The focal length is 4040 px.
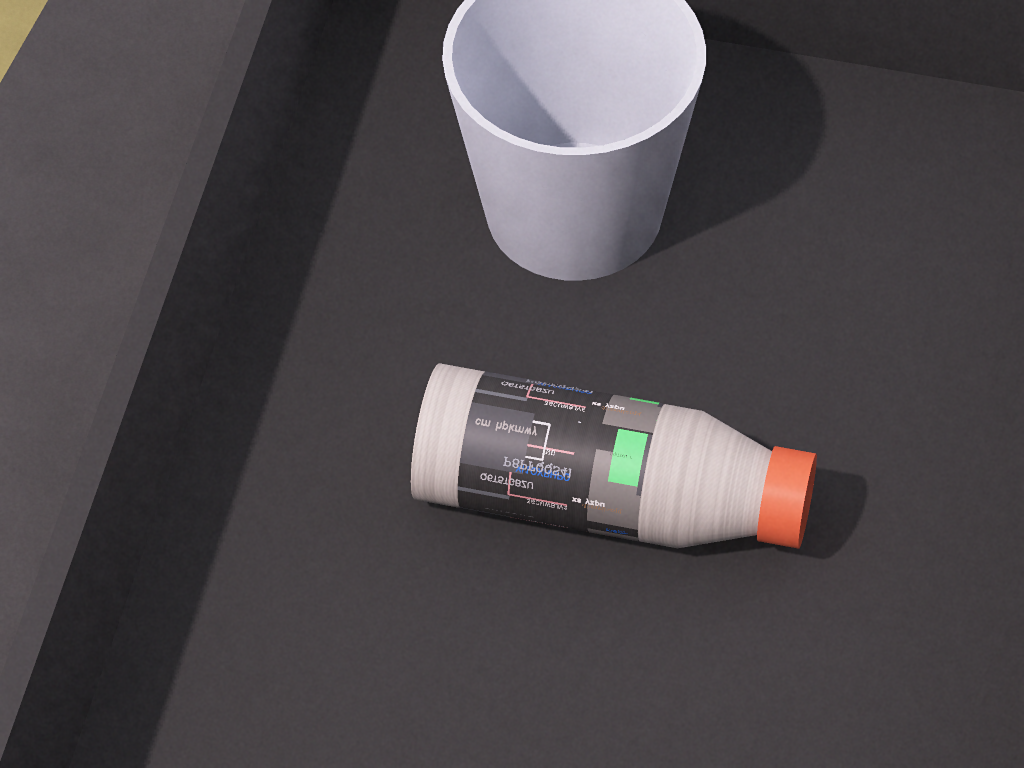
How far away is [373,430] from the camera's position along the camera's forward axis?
1299 mm

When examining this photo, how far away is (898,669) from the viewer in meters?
1.243

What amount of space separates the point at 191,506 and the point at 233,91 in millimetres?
133

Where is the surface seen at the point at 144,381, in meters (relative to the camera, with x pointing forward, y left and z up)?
(1.233, 0.112, 0.001)

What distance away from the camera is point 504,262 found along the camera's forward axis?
4.391ft

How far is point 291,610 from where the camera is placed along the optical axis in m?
1.259

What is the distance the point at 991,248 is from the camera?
4.394ft

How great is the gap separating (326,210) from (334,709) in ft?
0.642

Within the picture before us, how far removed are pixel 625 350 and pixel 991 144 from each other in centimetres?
15.2

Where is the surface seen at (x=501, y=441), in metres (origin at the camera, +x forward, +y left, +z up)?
(1.246, 0.003, -0.018)

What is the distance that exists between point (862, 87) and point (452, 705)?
0.926ft

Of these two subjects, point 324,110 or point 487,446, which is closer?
point 487,446

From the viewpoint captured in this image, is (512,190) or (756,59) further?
(756,59)

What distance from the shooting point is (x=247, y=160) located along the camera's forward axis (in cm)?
131.9

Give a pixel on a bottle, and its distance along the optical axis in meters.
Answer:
(602, 463), 1.241 meters

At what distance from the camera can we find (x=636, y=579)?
126.4cm

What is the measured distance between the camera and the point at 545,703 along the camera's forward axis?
48.71 inches
